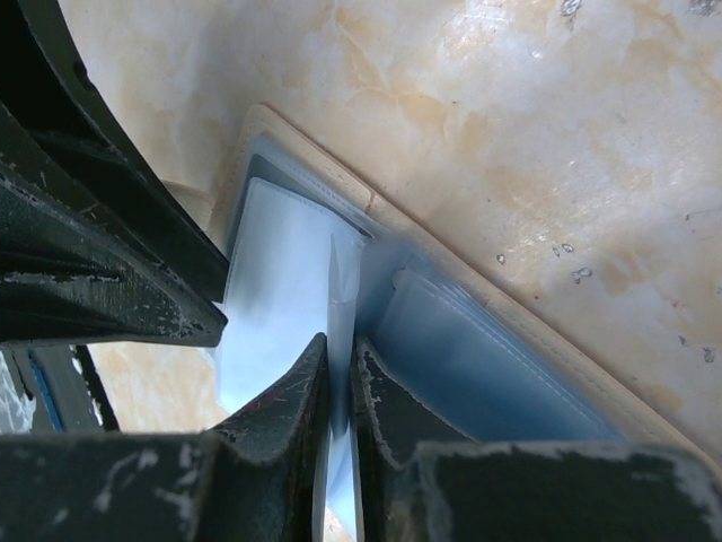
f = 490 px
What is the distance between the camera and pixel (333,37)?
14.0 cm, roughly.
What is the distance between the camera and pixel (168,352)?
22.8 cm, roughly.
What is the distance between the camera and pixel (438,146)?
12.6 cm, roughly.
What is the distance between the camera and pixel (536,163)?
11.2 cm, roughly.
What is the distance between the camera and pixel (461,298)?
12.6 cm, roughly.
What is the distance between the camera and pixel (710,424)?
10.0 cm, roughly.
